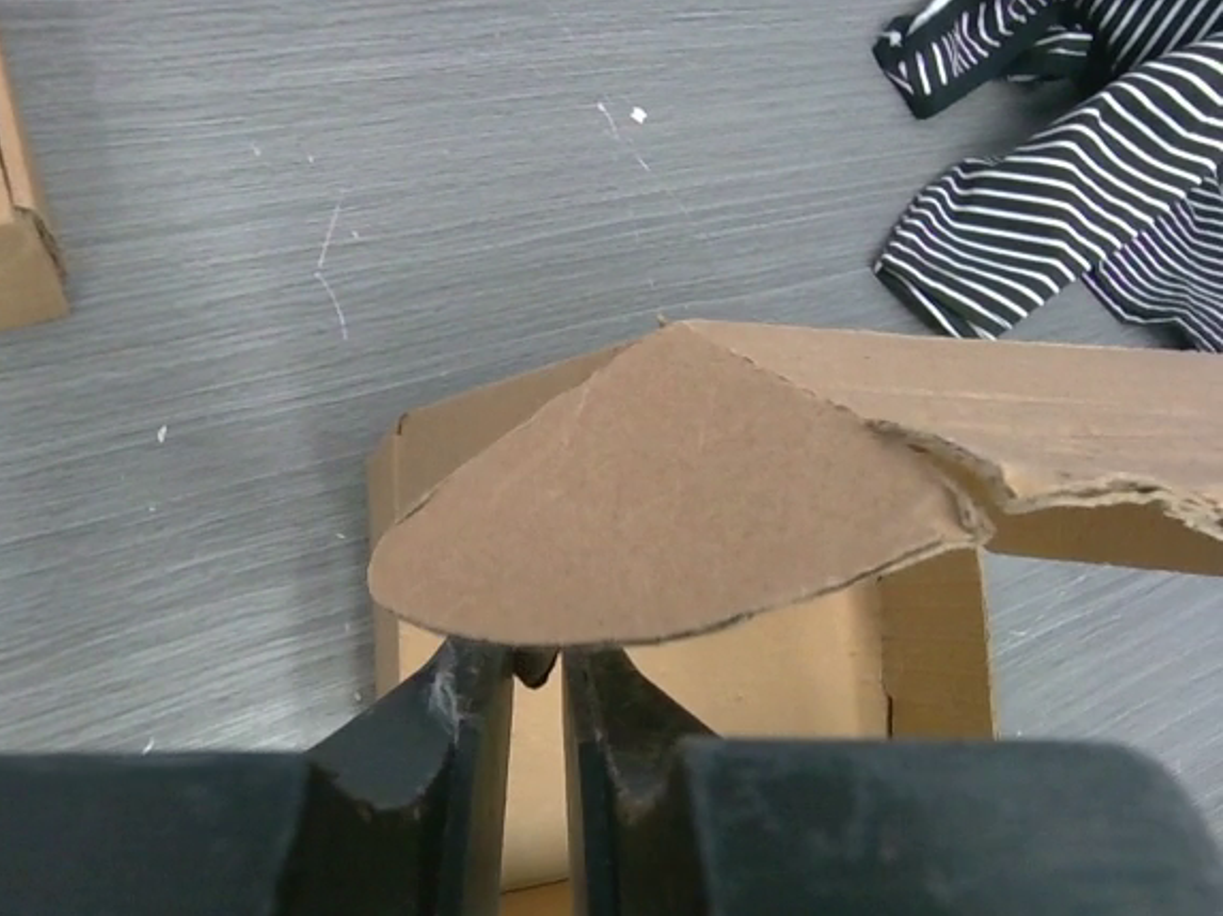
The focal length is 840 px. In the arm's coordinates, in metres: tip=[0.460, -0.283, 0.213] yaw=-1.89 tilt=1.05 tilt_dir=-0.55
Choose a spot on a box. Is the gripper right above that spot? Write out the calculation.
Box: pixel (760, 509)
Spot straight below the gripper: (528, 608)
Error right in the picture ≈ -0.006 m (measured parallel to the ground, though from here the point appears right of the landing spot)
Error up in the picture ≈ 0.009 m
Picture right, in the arm's axes = (cos(yaw), sin(yaw)) = (cos(-1.89), sin(-1.89)) = (-0.314, -0.949)
Picture up, in the arm's axes = (-sin(yaw), cos(yaw)) = (0.949, -0.314)
Move = error right * picture right + error up * picture up = -0.006 * (-0.314, -0.949) + 0.009 * (0.949, -0.314) = (0.010, 0.003) m
Target = tip + move = (0.460, -0.283) + (0.010, 0.003) = (0.470, -0.280) m
Length of the move = sqrt(0.010^2 + 0.003^2) = 0.010 m
Lined up (within 0.02 m)? 0.010 < 0.02, so yes
